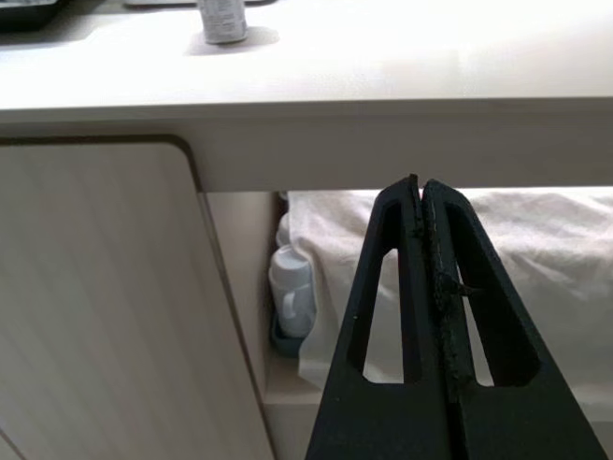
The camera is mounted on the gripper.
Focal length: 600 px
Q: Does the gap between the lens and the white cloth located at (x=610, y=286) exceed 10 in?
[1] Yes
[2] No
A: 1
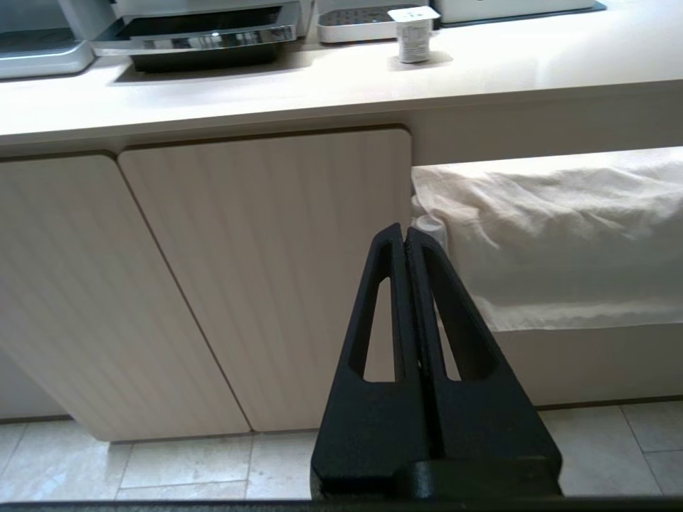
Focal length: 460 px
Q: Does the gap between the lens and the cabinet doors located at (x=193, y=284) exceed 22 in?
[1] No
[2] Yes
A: 2
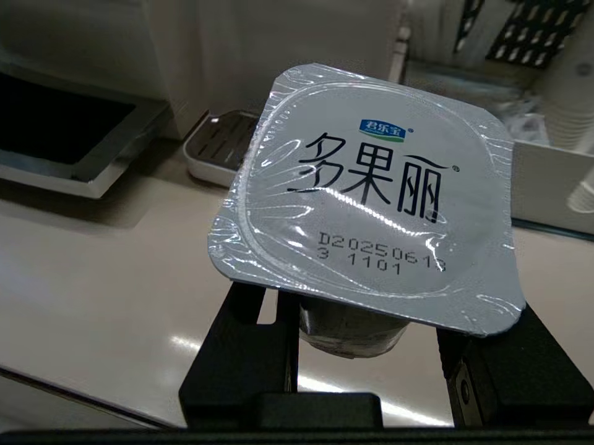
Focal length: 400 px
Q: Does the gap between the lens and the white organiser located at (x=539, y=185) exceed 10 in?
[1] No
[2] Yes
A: 2
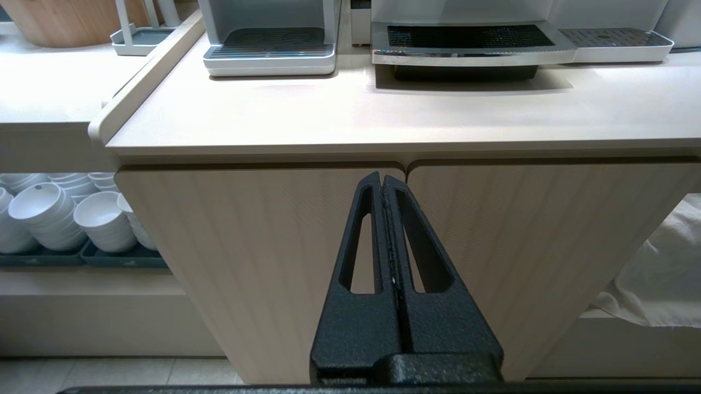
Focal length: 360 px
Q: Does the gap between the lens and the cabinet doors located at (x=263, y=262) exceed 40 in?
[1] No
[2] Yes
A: 1
